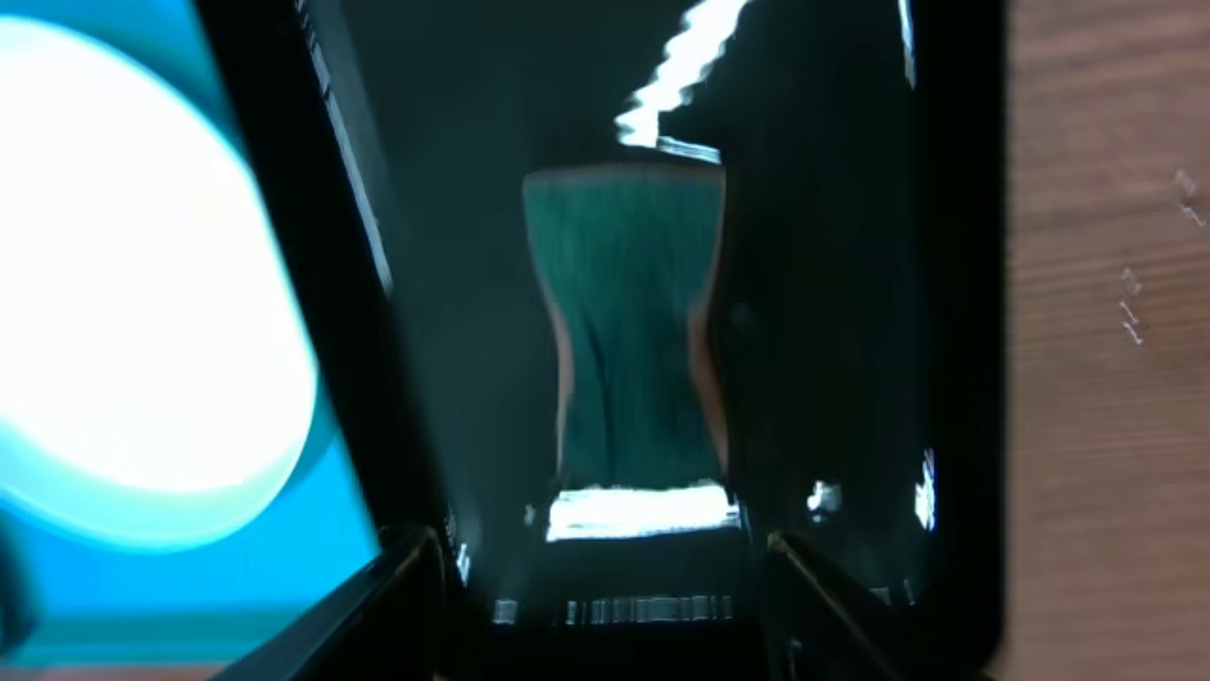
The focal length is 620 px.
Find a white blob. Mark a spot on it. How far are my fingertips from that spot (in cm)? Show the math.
Where the fingertips would meet: at (598, 563), depth ≈ 9.5 cm
White blob: at (157, 360), depth ≈ 23.1 cm
Forward = object depth - fingertip depth = 23.1 - 9.5 = 13.6 cm
Right of the fingertips ≈ -16.7 cm
Down from the fingertips ≈ -2.6 cm
Total distance = sqrt(forward^2 + right^2 + down^2) = sqrt(13.6^2 + (-16.7)^2 + (-2.6)^2) = 21.7 cm
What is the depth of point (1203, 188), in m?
0.168
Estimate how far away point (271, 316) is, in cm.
21.7
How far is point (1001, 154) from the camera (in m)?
0.139
